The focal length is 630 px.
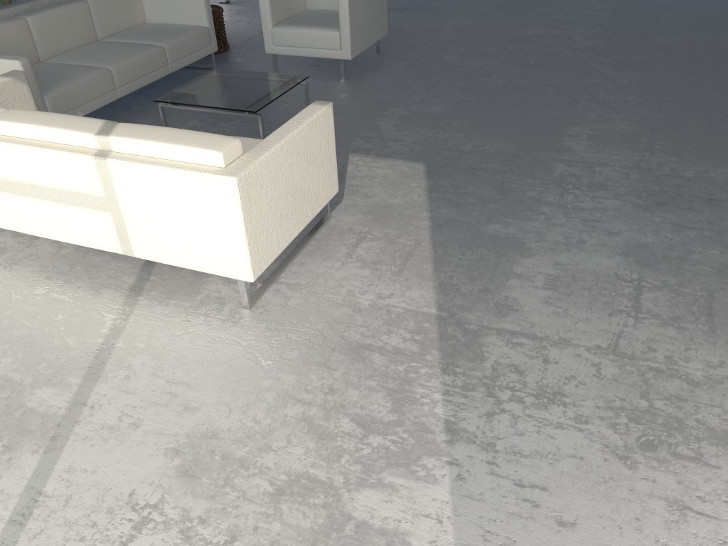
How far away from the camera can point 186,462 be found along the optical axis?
6.22 feet

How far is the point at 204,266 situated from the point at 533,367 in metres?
1.28

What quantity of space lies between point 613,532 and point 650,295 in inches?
44.2

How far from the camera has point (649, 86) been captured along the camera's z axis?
448 centimetres

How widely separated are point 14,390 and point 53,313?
0.44 m

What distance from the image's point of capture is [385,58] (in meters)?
5.32

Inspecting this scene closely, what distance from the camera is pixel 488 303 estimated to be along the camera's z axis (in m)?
2.48

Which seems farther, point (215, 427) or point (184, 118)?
point (184, 118)

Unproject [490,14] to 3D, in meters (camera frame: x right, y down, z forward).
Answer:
(1.30, -2.66, 6.48)

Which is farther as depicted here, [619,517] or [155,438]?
[155,438]

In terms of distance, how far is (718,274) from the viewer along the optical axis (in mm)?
2576

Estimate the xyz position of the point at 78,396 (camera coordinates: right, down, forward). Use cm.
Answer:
(-97, 42, 215)

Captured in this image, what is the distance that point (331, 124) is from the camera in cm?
278

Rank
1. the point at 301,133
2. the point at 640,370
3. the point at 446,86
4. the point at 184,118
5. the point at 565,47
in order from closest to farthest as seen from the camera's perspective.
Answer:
the point at 640,370 < the point at 301,133 < the point at 184,118 < the point at 446,86 < the point at 565,47

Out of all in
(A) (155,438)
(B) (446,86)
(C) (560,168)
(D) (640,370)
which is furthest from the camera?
(B) (446,86)

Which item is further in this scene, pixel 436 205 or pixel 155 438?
pixel 436 205

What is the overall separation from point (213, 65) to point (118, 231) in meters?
3.08

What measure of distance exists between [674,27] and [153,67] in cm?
459

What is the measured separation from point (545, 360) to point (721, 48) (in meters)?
4.31

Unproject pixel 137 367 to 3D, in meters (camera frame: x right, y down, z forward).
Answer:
(-0.81, 0.34, 2.26)

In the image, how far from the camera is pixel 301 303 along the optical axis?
253 centimetres

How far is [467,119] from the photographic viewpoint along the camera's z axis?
13.4ft

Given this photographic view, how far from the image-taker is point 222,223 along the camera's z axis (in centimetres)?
228
